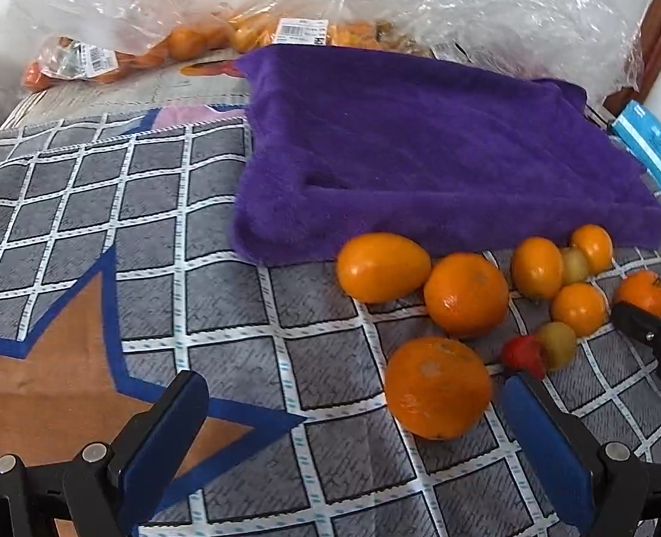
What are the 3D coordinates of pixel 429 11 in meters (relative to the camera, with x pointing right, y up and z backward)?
(0.104, 0.287, -0.324)

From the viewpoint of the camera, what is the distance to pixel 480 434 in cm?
13.4

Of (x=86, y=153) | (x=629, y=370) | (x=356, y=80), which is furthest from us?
(x=356, y=80)

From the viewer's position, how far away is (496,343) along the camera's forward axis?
166 millimetres

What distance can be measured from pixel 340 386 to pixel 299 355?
22mm

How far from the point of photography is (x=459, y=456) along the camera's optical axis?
0.418ft

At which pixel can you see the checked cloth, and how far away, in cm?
(65, 215), 17.8 cm

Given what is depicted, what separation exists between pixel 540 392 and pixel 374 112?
0.819 ft

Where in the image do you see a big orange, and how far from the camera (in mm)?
(437, 387), 118 mm

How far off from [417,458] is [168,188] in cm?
19.1

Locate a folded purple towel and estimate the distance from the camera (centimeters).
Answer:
(423, 150), 25.4 centimeters

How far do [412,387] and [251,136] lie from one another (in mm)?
192

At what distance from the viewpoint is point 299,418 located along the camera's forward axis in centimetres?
13.2

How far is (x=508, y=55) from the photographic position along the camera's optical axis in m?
0.344

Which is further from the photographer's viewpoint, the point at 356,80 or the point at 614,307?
the point at 356,80

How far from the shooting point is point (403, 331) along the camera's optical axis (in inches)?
6.40

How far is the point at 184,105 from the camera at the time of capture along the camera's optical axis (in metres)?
0.260

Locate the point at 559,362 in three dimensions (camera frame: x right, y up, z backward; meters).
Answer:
(0.111, -0.046, -0.150)

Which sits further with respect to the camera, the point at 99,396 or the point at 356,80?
the point at 356,80

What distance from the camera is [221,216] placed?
183 mm
